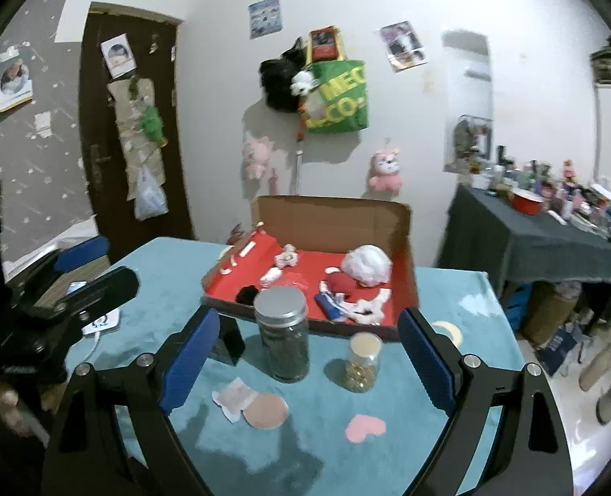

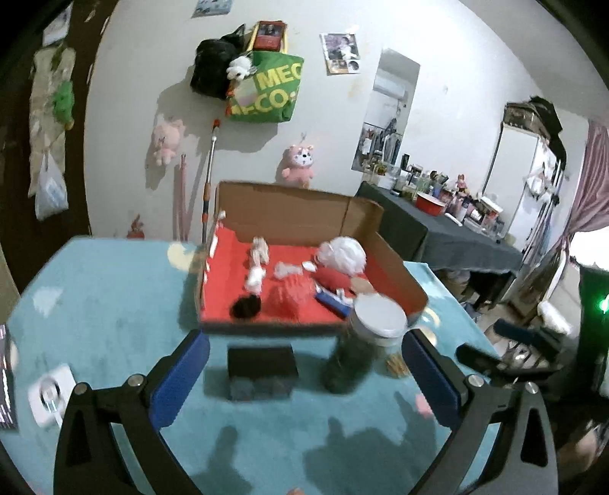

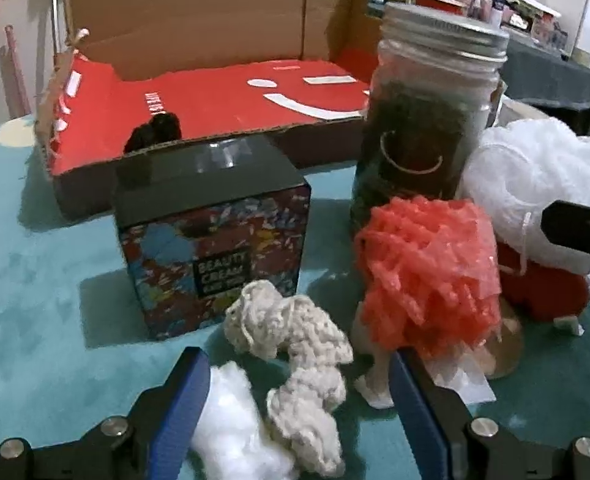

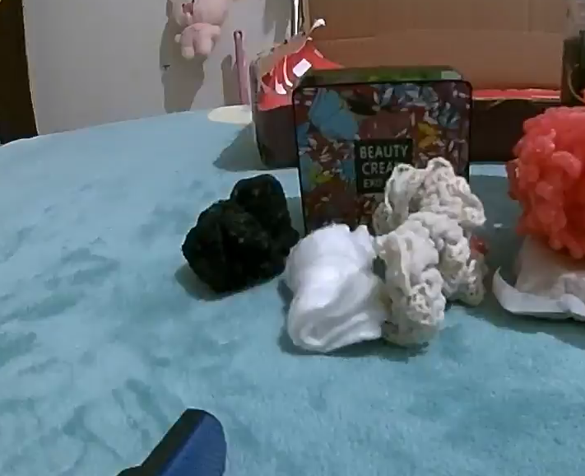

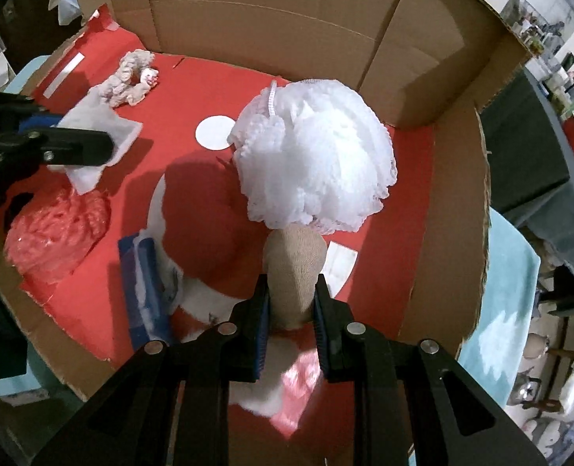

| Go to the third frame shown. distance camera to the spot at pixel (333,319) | 16 centimetres |
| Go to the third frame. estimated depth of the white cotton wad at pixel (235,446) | 10 centimetres |
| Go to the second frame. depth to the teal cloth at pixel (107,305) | 27 centimetres |
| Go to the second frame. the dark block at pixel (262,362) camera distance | 21 centimetres |
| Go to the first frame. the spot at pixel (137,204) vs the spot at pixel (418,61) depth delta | 29 centimetres |
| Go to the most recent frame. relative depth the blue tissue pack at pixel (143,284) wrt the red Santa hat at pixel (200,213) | -3 centimetres |
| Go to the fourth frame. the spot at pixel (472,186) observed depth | 25 centimetres |
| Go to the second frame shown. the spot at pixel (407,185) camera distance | 121 centimetres |
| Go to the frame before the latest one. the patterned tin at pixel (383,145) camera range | 19 centimetres |
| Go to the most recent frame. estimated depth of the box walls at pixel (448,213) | 11 centimetres |
